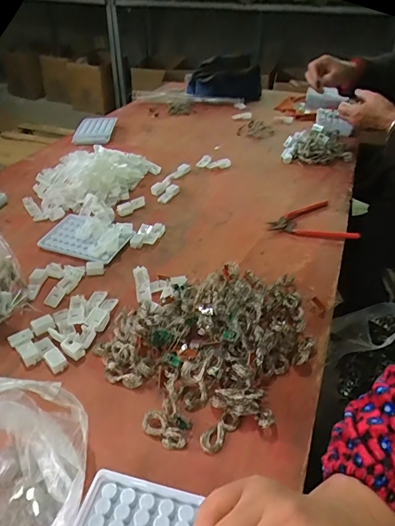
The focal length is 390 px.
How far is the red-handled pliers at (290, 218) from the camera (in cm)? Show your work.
Opposite edges: (267, 225), (360, 234)
Real size across the view ≈ 16.4 cm
Size in pixels = √((360 − 267)² + (234 − 225)²) = 93 px
Depth = focal length × real size / size in pixels = 390 × 16.4 / 93 = 68.8 cm
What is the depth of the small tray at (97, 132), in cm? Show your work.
Opposite edges: (72, 142), (117, 118)
Real size across the view ≈ 12.8 cm
Size in pixels = √((117 − 72)² + (142 − 118)²) = 51 px
Depth = focal length × real size / size in pixels = 390 × 12.8 / 51 = 97.9 cm
